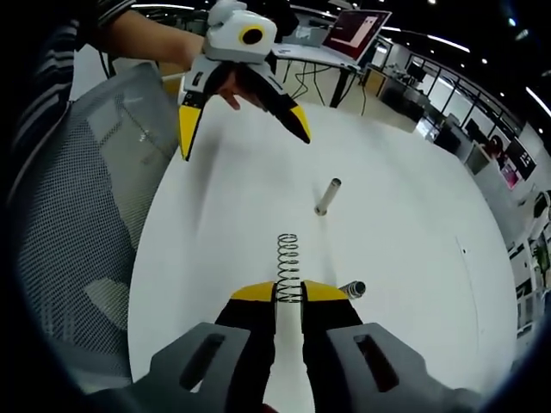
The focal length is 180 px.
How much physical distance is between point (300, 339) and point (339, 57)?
2.349ft

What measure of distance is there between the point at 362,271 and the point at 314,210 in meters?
0.102

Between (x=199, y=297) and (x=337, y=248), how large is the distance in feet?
0.545

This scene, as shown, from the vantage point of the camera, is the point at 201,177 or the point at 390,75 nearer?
the point at 201,177

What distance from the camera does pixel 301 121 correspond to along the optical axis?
207 millimetres

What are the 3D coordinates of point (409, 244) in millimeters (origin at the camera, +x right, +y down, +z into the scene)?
(199, 63, 232)

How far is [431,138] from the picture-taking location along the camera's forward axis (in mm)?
3009

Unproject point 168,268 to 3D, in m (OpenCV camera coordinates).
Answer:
(-0.122, 0.068, 0.160)

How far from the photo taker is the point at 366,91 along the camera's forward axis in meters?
3.681

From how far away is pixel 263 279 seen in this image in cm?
17.5

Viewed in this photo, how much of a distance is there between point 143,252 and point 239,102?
16.56 inches

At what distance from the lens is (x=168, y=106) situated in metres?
0.255

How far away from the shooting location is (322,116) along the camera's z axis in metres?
0.439

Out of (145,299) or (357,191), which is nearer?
(145,299)

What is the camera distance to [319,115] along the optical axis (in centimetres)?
43.9

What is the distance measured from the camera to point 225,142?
11.90 inches

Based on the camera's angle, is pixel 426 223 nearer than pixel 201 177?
No
